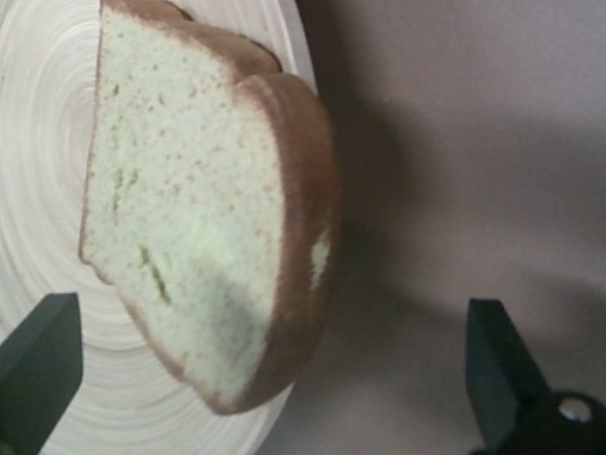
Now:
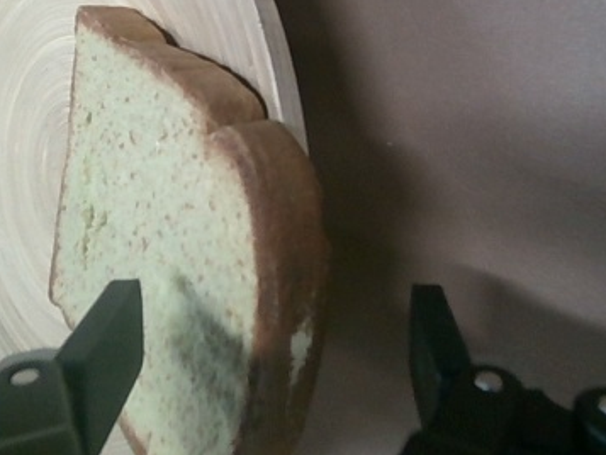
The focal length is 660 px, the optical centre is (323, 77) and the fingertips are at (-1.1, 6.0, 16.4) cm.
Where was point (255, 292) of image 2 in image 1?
[282, 208]
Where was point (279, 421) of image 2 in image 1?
[304, 320]
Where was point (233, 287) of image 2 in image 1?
[261, 209]
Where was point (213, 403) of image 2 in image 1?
[245, 312]
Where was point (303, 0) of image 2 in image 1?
out of view
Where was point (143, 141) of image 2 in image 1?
[172, 101]
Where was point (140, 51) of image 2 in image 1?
[167, 24]
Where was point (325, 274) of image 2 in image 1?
[338, 195]
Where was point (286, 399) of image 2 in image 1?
[308, 301]
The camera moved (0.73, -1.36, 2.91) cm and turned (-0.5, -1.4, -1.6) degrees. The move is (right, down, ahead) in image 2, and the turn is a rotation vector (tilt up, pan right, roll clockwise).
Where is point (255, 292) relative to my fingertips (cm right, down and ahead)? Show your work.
Same point in image 1: (282, 208)
Lens distortion: small
Corrected for the turn = (282, 208) rotated by (0.5, 1.4, 1.6) degrees = (295, 201)
Disparity in y = 201 - 292 = -91 px
Pixels from centre = 201 - 77 = 124 px
Depth = (focal length · move down - pixels from centre · move ahead) / disparity = (660 · (-1.36) - 124 · 2.91) / (-91) = (-897.6 - 360.84) / (-91) = -1258.44 / (-91) = 13.8 cm
Right of the camera = (x - centre x) · depth / focal length = (255 - 323) · 13.8 / 660 = -1.4 cm
Down from the camera = (y - centre y) · depth / focal length = (292 - 77) · 13.8 / 660 = 4.5 cm
From the fingertips = (right, down, depth) - fingertips = (-1.4, 4.5, 13.8) - (-1.1, 6.0, 16.4) = (-0.3, -1.5, -2.6) cm
Would the fingertips close on that exact spot? maybe
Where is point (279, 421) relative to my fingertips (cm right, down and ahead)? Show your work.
Same point in image 1: (304, 320)
Lens distortion: small
Corrected for the turn = (304, 320) rotated by (0.5, 1.4, 1.6) degrees = (313, 313)
Disparity in y = 313 - 421 = -108 px
Pixels from centre = 313 - 77 = 236 px
Depth = (focal length · move down - pixels from centre · move ahead) / disparity = (660 · (-1.36) - 236 · 2.91) / (-108) = (-897.6 - 686.76) / (-108) = -1584.36 / (-108) = 14.7 cm
Right of the camera = (x - centre x) · depth / focal length = (279 - 323) · 14.7 / 660 = -1.0 cm
Down from the camera = (y - centre y) · depth / focal length = (421 - 77) · 14.7 / 660 = 7.7 cm
From the fingertips = (right, down, depth) - fingertips = (-1.0, 7.7, 14.7) - (-1.1, 6.0, 16.4) = (0.1, 1.7, -1.7) cm
Would the fingertips close on that exact spot? maybe
